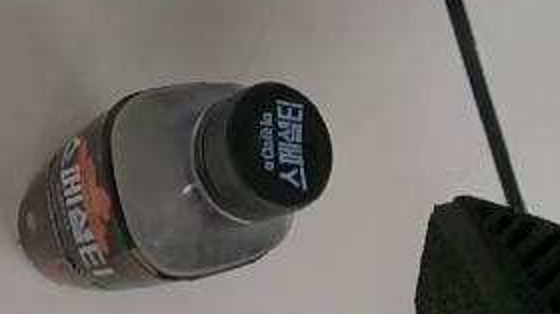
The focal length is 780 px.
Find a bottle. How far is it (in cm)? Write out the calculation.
Location: (187, 179)
Edges: (161, 89), (187, 279)
Size in pixels = √((187 - 161)² + (279 - 89)²) = 192 px
Physical size ≈ 6.4 cm
Distance = focal length · physical size / size in pixels = 780 · 6.4 / 192 = 26.0 cm
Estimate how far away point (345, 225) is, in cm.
44.8
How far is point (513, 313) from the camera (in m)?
0.089
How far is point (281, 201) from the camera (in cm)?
21.8
